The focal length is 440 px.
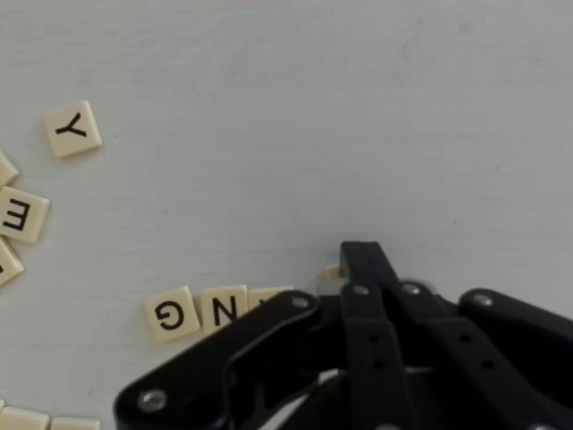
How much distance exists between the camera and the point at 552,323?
0.362 ft

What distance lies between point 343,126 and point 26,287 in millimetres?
145

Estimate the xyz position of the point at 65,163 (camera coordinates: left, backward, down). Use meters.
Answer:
(0.089, -0.177, -0.021)

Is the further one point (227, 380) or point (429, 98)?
point (429, 98)

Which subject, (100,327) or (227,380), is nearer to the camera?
(227,380)

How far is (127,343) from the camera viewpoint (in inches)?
7.05

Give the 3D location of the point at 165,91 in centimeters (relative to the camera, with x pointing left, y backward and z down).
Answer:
(4.9, -17.7, -5.0)

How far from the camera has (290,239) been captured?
0.589ft

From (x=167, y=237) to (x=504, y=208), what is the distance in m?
0.139

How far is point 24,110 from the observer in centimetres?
17.6

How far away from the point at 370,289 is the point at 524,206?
0.094 m

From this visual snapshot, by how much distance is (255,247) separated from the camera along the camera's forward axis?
0.179 metres

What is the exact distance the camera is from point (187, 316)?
0.583 feet

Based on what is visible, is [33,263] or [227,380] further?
[33,263]

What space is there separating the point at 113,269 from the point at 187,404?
0.353 ft

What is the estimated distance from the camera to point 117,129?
6.97 inches

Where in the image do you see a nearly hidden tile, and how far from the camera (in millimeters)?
(332, 273), 180 millimeters

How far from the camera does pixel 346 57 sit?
7.02 inches
